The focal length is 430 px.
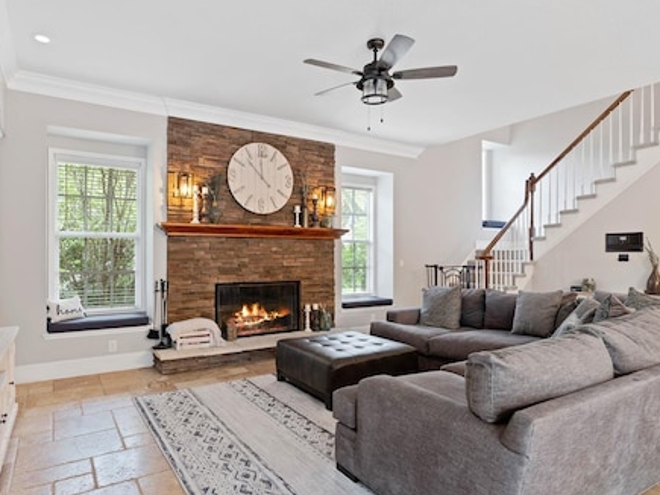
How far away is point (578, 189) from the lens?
665 cm

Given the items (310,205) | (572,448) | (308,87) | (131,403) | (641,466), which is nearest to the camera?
(572,448)

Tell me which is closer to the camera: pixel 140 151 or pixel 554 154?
pixel 140 151

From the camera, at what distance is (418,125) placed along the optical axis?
5684 millimetres

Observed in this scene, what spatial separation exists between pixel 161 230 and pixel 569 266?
5.75 meters

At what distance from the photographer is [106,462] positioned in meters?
2.47

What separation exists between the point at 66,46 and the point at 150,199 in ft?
5.54

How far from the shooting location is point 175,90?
434 centimetres

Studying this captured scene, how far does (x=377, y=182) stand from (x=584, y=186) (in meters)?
3.04

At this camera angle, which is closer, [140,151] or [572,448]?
[572,448]

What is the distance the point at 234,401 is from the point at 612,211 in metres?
5.68

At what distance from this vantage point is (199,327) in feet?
15.2

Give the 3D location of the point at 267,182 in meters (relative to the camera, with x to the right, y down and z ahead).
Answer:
(-0.81, -0.82, 5.42)

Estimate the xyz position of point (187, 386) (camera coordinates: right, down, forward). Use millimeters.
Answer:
(-1343, 1300, 3894)

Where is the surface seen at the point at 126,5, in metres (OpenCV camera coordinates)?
(-1.38, -1.63, 2.83)

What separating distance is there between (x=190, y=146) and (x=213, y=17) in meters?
2.07

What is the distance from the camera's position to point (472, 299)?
16.0ft

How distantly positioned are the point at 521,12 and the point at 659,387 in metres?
2.49

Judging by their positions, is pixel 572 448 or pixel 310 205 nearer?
pixel 572 448

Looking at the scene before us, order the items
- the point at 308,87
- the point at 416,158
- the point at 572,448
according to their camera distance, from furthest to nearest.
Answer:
the point at 416,158 > the point at 308,87 > the point at 572,448

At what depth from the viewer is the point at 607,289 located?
6141 mm

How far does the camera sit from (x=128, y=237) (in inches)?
190

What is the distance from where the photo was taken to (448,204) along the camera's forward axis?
7.37m
